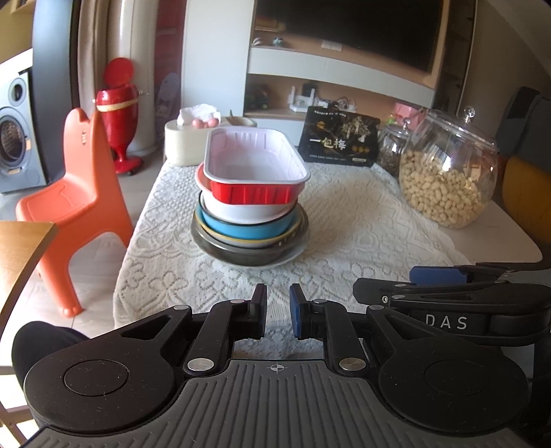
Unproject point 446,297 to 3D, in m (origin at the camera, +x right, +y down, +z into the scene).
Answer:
(0.088, 0.036, 0.109)

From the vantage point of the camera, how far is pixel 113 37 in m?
1.035

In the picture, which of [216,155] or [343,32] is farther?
[343,32]

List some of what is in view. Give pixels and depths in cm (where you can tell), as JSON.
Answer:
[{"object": "white lace tablecloth", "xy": [344, 220]}, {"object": "smooth orange plastic chair", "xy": [75, 203], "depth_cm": 63.6}, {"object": "clear glossy glass jar", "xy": [447, 172]}, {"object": "red tray", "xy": [255, 172], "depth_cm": 35.6}]

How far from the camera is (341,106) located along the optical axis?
211.4cm

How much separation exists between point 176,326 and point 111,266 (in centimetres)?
96.4

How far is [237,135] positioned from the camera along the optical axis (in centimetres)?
38.5

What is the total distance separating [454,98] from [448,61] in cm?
41.8

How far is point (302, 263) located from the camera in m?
0.407

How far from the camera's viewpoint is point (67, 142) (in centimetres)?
66.9

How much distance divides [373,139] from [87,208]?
894mm

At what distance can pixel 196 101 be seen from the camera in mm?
1614

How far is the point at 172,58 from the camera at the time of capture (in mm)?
1552

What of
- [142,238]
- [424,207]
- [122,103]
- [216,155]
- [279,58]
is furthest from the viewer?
[279,58]

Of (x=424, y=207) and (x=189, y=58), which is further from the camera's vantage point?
(x=189, y=58)

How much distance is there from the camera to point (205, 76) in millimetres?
1513

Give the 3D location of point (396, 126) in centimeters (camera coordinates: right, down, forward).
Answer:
(38.4, -32.2, 71.7)

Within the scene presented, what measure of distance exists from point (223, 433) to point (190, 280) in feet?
1.091
